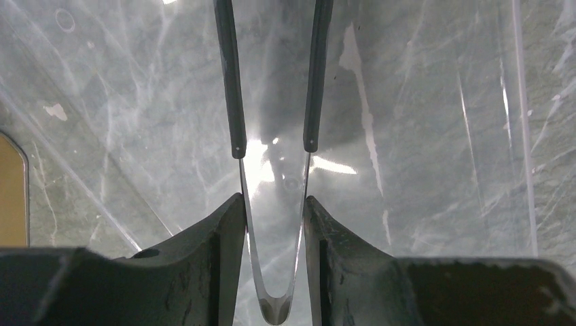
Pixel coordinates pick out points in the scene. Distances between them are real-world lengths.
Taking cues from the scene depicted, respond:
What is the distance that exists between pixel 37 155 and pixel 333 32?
0.208 meters

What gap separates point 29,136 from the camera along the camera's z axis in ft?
0.624

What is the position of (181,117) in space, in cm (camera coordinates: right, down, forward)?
(-6.2, -2.8, 17.1)

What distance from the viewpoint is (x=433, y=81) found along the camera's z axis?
146mm

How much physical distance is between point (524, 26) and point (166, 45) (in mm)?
171

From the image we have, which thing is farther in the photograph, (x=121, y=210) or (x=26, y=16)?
(x=121, y=210)

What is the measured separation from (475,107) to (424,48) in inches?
1.66

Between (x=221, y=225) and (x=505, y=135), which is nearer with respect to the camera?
(x=221, y=225)

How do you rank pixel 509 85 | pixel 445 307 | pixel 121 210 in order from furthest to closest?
pixel 121 210 → pixel 509 85 → pixel 445 307

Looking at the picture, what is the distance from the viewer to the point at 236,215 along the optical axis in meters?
0.119

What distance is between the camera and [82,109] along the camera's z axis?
176 mm

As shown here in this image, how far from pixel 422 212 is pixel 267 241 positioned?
107mm

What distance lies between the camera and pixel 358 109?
15.8 cm

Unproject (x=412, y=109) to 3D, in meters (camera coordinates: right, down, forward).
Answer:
(0.066, -0.029, 0.155)

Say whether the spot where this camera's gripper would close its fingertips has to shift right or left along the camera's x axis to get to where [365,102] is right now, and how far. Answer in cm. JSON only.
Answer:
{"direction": "right", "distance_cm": 4.7}

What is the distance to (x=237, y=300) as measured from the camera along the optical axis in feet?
0.827

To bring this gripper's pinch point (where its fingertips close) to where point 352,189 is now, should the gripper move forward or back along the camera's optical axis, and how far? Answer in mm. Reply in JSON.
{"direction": "forward", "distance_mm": 34}

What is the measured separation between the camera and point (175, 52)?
153mm

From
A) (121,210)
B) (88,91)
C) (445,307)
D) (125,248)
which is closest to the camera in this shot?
(445,307)

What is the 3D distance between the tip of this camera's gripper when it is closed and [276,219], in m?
0.057

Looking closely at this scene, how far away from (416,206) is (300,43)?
0.121 metres

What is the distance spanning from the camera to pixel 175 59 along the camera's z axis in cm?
15.5

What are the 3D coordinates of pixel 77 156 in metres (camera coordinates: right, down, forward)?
(-0.141, -0.005, 0.194)

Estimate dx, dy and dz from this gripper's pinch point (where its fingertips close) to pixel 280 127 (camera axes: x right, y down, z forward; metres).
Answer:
(0.002, -0.039, 0.019)

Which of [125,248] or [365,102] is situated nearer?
[365,102]

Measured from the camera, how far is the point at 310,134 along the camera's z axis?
0.139 m
